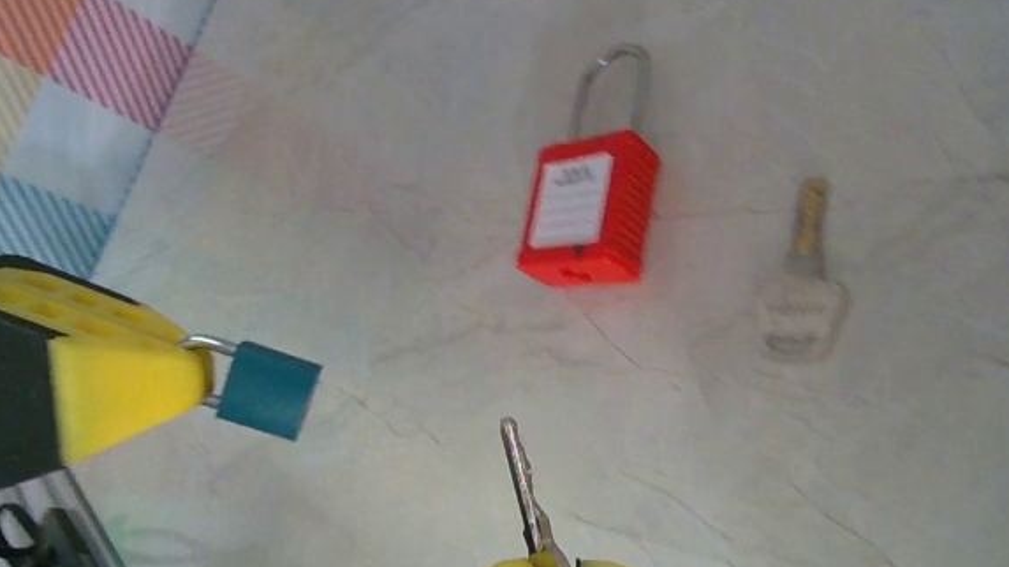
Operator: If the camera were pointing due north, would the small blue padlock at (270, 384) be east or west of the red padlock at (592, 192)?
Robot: west
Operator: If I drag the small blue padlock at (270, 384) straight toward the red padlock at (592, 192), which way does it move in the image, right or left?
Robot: right
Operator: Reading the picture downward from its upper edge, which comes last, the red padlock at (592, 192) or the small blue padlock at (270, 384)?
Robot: the small blue padlock
